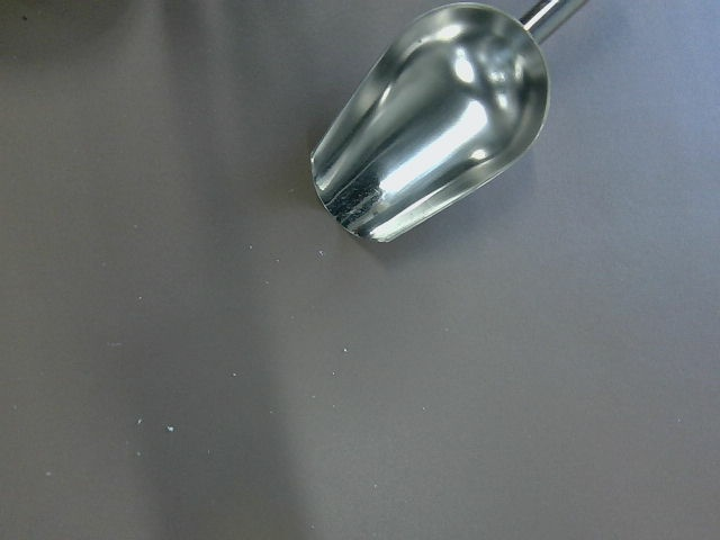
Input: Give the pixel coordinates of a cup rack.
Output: no cup rack visible
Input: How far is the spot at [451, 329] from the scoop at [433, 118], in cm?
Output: 12.9
